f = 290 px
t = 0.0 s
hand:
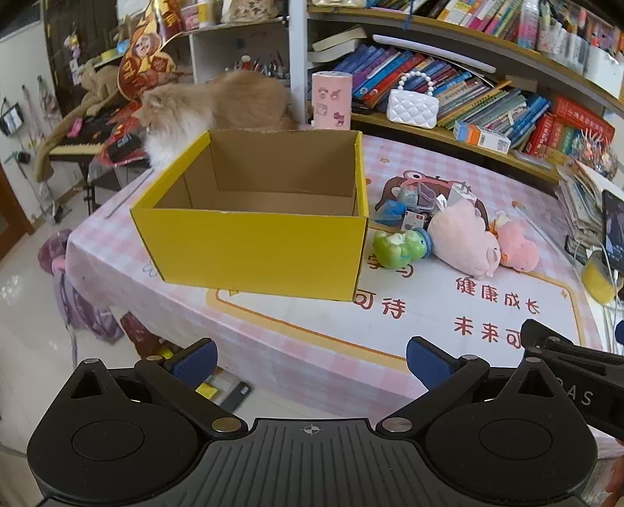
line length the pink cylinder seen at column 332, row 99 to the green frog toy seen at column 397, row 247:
15.8 inches
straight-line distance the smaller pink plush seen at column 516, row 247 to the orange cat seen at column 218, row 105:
24.8 inches
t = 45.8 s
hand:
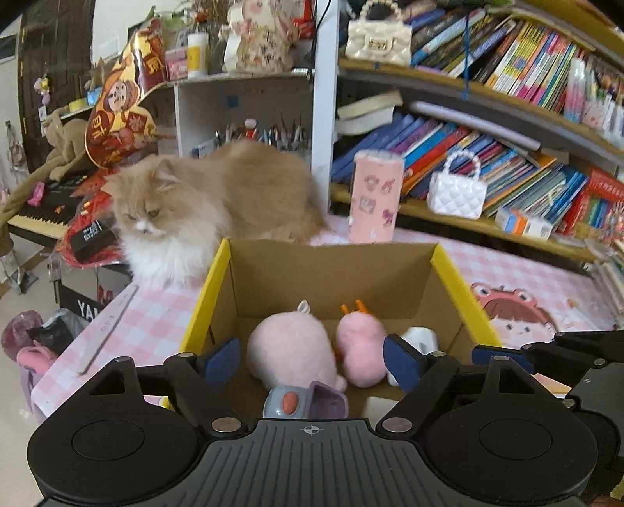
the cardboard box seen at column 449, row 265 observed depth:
10.9 inches
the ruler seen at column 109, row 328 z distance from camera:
12.7 inches
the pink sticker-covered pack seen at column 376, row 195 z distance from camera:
18.0 inches
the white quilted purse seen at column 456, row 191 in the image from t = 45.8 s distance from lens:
21.0 inches
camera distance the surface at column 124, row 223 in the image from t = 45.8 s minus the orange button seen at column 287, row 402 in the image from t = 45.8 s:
6.2 inches
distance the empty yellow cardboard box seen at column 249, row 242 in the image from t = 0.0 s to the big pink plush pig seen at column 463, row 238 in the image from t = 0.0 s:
9.9 inches
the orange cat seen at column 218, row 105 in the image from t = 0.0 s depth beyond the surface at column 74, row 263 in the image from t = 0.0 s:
4.2 inches
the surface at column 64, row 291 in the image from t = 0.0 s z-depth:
35.8 inches
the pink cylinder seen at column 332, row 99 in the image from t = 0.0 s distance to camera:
21.4 inches
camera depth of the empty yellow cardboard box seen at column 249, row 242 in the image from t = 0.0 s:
10.7 inches
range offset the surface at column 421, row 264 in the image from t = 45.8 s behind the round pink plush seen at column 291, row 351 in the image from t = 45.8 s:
3.1 inches
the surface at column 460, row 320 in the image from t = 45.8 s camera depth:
9.7 inches
